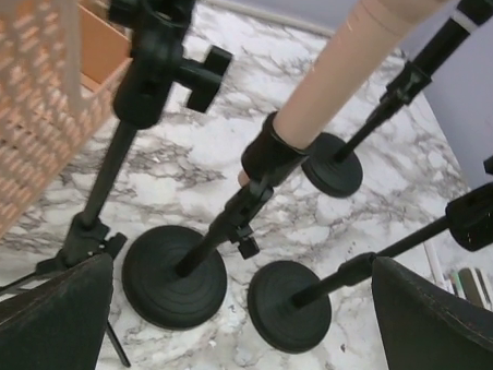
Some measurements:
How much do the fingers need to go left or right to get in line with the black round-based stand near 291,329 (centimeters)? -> 4.0 cm to the right
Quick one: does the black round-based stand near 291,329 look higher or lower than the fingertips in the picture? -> lower
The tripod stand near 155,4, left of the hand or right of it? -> left
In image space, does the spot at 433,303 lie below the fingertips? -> yes
